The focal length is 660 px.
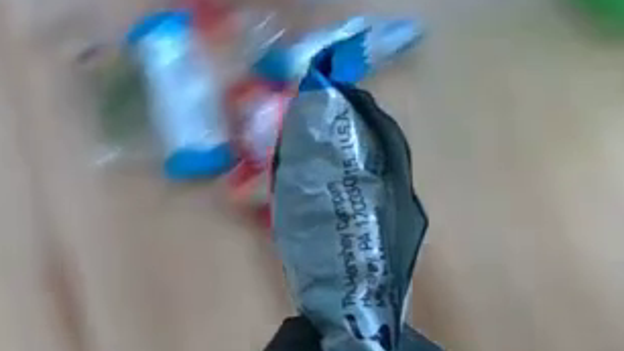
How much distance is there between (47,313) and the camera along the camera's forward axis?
0.311 meters

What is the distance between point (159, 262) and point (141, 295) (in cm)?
1.9

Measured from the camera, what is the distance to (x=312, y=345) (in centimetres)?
9.1

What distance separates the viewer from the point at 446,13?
1.342ft

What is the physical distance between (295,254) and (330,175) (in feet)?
0.042

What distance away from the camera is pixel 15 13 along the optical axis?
37.1cm

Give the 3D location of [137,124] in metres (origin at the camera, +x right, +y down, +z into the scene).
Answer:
(-0.093, -0.026, 0.351)

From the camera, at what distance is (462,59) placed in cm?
39.8

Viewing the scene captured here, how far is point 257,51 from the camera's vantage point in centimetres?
37.4

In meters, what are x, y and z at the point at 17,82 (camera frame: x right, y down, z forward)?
(-0.159, -0.050, 0.355)

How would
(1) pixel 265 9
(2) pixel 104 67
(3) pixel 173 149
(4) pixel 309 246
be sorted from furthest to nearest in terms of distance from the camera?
(1) pixel 265 9 → (2) pixel 104 67 → (3) pixel 173 149 → (4) pixel 309 246

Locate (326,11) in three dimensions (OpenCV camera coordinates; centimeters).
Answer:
(0.8, -9.5, 39.3)

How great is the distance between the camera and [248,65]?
372 mm

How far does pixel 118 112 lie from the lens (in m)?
0.352

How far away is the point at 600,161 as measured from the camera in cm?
38.4

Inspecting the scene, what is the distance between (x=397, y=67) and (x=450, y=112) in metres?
0.040

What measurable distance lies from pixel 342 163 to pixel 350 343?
26 mm

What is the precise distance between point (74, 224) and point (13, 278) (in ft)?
0.129

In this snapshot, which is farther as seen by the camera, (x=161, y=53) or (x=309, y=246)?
(x=161, y=53)

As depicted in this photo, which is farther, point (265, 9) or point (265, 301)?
point (265, 9)

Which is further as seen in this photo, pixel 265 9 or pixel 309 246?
pixel 265 9

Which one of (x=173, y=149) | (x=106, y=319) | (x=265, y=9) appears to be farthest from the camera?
(x=265, y=9)

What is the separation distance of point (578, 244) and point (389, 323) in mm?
302
